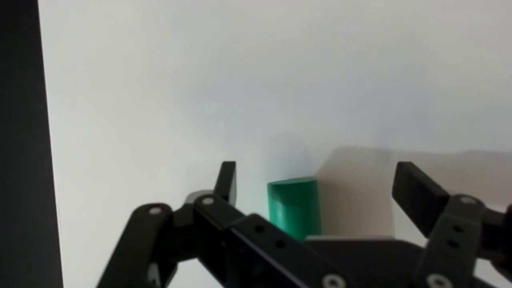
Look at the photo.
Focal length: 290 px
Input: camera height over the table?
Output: 18.5 cm.
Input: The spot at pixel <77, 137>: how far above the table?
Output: 0.0 cm.
